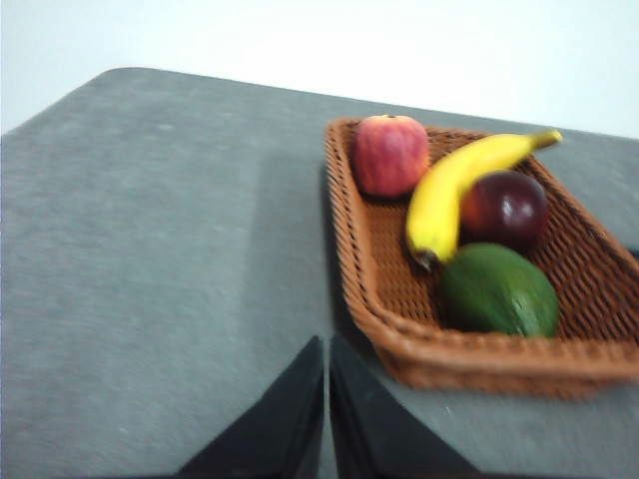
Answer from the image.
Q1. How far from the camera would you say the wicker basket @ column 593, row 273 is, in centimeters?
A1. 31.0 cm.

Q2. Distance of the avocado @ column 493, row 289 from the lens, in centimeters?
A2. 25.3 cm.

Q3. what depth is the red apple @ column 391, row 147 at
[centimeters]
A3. 38.0 cm.

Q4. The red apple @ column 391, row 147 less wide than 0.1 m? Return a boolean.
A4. True

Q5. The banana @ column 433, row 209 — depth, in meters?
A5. 0.344 m.

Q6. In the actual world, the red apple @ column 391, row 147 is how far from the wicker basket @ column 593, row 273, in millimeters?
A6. 176 mm.

